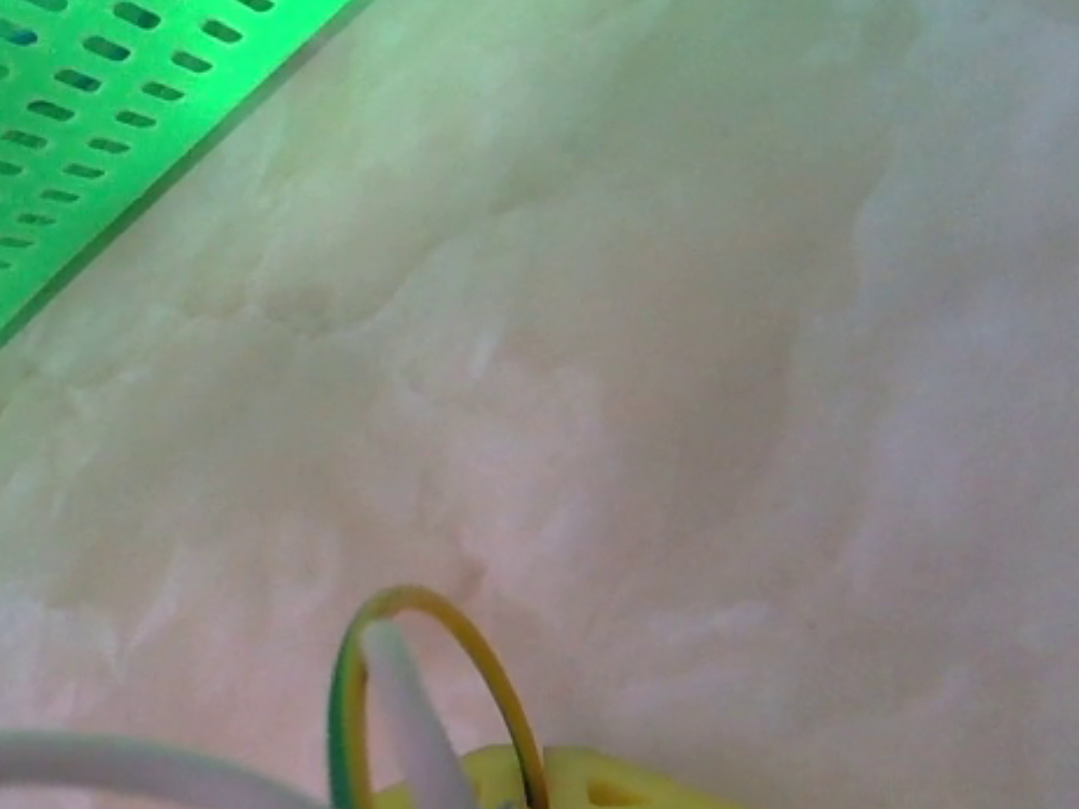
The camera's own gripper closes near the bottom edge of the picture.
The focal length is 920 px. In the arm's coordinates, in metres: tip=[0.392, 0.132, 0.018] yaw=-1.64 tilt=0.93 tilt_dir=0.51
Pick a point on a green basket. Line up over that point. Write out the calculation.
Green basket: at (8, 52)
Where the gripper would land: (573, 789)
Error right in the image ≈ -0.060 m
Error up in the image ≈ 0.094 m
Image right, in the arm's axes = (cos(yaw), sin(yaw)) = (cos(-1.64), sin(-1.64)) = (-0.069, -0.998)
Image up, in the arm's axes = (-sin(yaw), cos(yaw)) = (0.998, -0.069)
Move = error right × image right + error up × image up = -0.060 × (-0.069, -0.998) + 0.094 × (0.998, -0.069) = (0.098, 0.053) m
Goal = tip + move = (0.392, 0.132) + (0.098, 0.053) = (0.490, 0.185) m
Distance to move = √(0.098² + 0.053²) = 0.111 m
Lined up already (within 0.02 m)? 0.111 ≥ 0.02, so no
